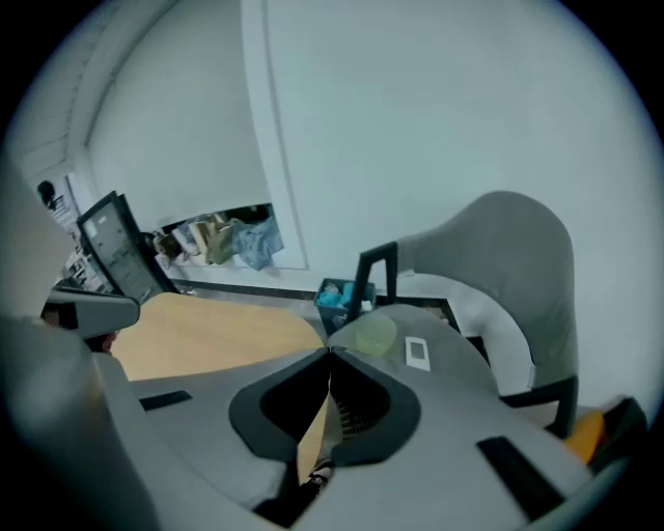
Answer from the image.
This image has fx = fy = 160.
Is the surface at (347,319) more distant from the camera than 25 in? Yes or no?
no

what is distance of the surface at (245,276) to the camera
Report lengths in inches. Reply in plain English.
Measured from the camera, the surface at (245,276) is 40.1 in away.

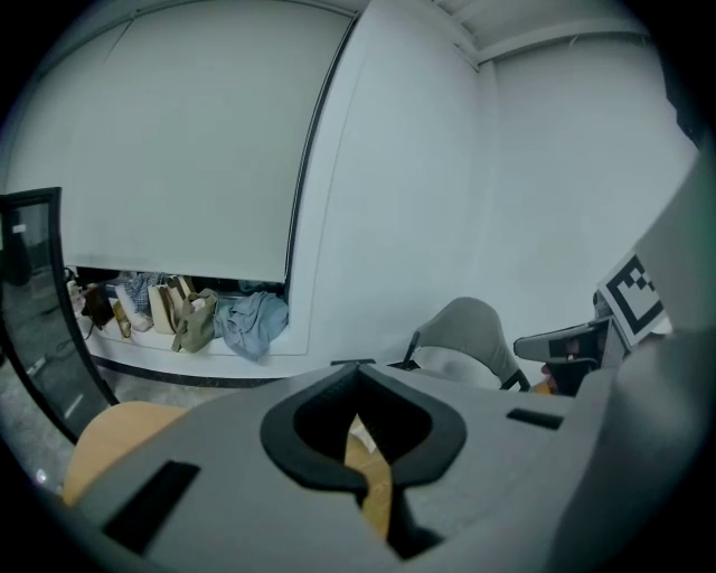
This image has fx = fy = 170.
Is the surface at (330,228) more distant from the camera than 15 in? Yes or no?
yes

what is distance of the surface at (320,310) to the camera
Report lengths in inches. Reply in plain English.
Measured from the camera, the surface at (320,310) is 32.3 in away.

